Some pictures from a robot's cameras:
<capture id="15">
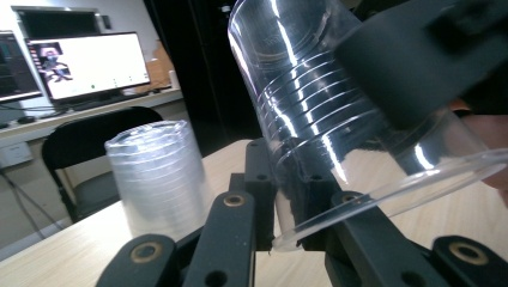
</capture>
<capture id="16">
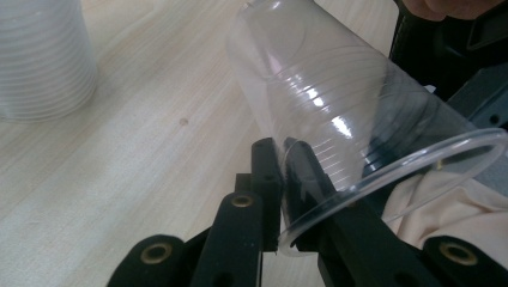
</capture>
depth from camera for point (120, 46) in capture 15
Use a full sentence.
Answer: Point (120, 46) in capture 15 is at a depth of 169.1 cm.
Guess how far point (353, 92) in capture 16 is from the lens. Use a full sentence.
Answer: The camera is separated from point (353, 92) in capture 16 by 8.7 cm.
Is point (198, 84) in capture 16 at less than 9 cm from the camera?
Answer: no
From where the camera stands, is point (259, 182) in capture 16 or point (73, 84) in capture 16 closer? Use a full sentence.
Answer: Depth-wise, of point (259, 182) in capture 16 and point (73, 84) in capture 16, the nearer is point (259, 182) in capture 16.
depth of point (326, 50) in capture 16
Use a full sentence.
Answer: Judging by eye, point (326, 50) in capture 16 is 10.1 cm from the camera.
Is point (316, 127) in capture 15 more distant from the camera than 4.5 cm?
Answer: yes
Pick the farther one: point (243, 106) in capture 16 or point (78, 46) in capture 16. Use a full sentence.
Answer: In terms of distance to the camera, between point (243, 106) in capture 16 and point (78, 46) in capture 16 the larger belongs to point (243, 106) in capture 16.
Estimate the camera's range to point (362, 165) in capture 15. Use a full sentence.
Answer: Point (362, 165) in capture 15 sits 7.1 cm from the camera.
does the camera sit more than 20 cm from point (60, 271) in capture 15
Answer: yes
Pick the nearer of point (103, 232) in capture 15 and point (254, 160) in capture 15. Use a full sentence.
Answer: Comparing how far point (103, 232) in capture 15 and point (254, 160) in capture 15 are from the camera, the nearer is point (254, 160) in capture 15.
